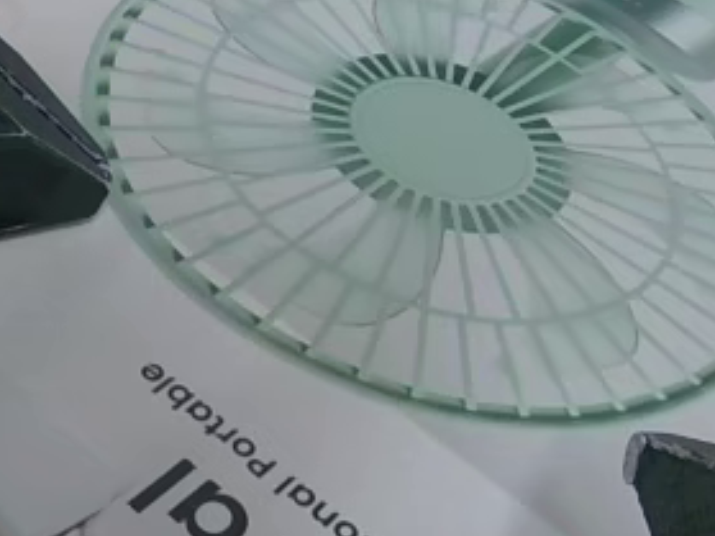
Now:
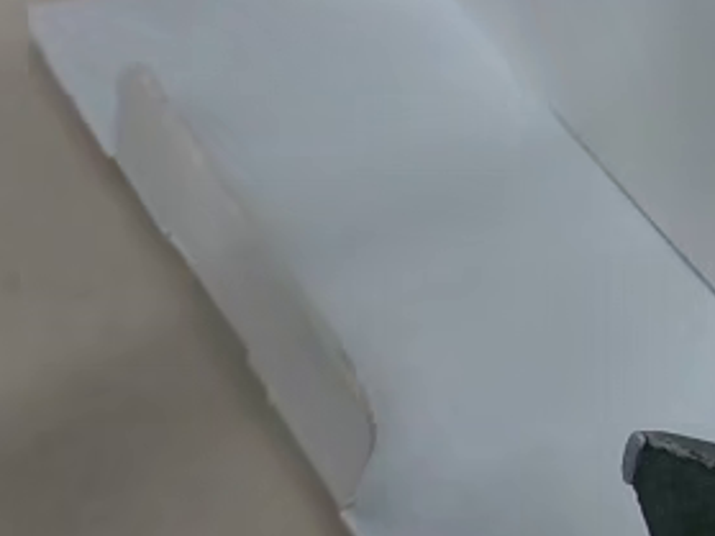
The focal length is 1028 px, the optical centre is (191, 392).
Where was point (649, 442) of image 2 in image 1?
on the gripper
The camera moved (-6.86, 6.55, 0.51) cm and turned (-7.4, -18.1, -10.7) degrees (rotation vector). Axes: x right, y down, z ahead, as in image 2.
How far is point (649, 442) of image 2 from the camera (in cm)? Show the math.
Same point in image 1: it moves with the camera, so can't triangulate
Depth by eye ~ 9.9 cm
